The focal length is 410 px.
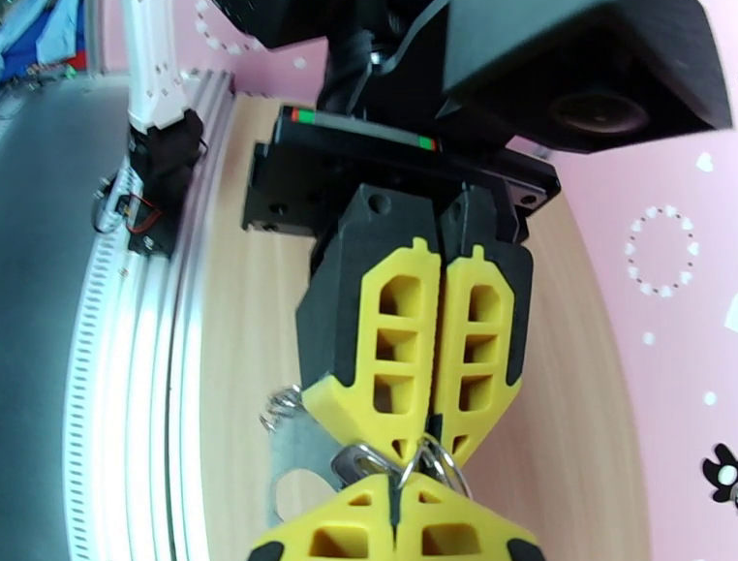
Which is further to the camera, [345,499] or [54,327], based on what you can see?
[54,327]

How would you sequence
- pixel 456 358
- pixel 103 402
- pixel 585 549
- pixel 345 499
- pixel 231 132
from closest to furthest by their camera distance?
pixel 345 499 → pixel 456 358 → pixel 103 402 → pixel 585 549 → pixel 231 132

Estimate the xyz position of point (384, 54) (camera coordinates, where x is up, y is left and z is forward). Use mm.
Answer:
(81, -5, 129)

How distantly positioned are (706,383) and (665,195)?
1.138 feet

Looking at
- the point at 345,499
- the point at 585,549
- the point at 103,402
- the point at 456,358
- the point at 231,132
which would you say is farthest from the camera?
the point at 231,132

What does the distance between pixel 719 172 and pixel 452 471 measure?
717 millimetres

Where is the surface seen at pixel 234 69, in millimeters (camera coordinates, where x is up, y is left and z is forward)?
(410, 265, 676)

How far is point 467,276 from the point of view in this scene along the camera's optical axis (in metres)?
0.101

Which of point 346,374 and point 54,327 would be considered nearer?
point 346,374

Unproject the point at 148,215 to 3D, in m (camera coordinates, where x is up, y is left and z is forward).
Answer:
(0.084, 0.284, 0.459)

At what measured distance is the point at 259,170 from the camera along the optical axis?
0.336 ft

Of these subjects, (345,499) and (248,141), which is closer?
(345,499)

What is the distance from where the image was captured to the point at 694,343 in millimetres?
499

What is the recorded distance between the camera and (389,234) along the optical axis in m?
0.097

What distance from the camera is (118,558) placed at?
27.5cm

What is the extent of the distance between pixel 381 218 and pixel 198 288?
1.384 feet

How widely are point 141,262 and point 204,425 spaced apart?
216 mm

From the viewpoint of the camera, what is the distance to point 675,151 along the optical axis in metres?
0.551

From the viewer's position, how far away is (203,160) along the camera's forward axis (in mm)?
554

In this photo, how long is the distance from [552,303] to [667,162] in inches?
14.36

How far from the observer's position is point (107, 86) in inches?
22.13

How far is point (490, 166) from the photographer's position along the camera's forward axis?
12.0 cm
